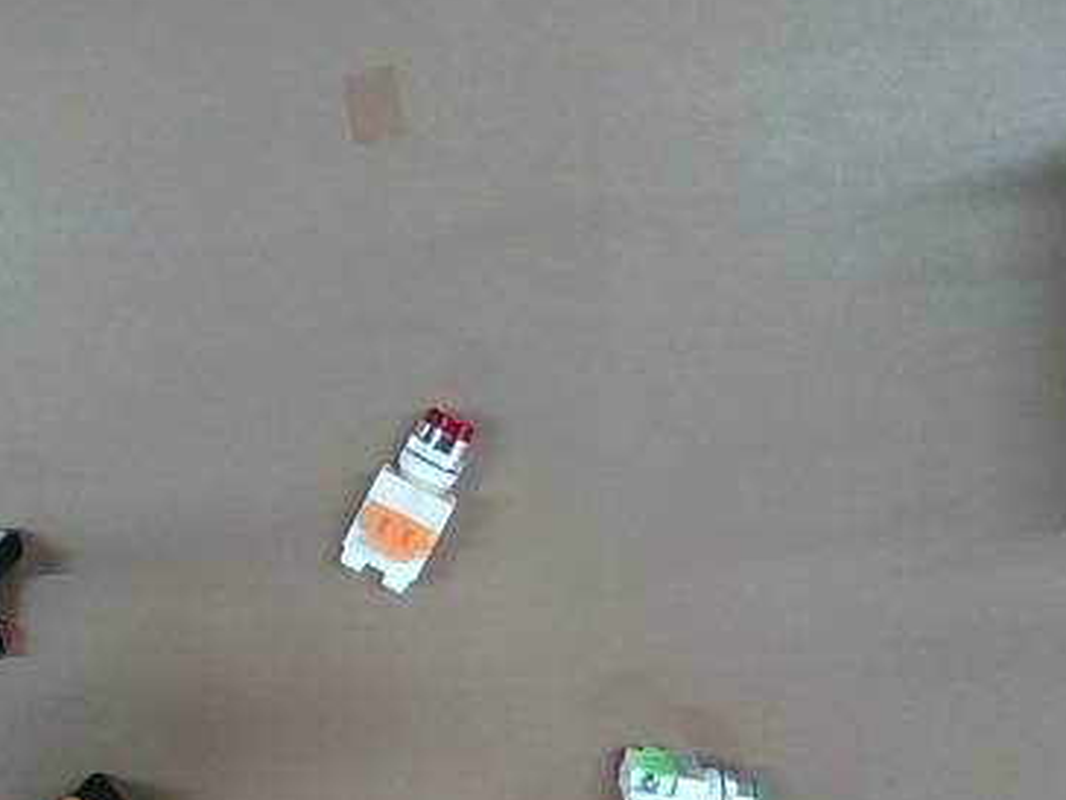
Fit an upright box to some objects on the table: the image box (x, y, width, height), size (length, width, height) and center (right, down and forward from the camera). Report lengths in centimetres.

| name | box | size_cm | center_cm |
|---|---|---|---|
| white orange connector | [342, 409, 134, 184] | [8.1, 3.7, 2.5] | [-5.5, 4.4, 51.6] |

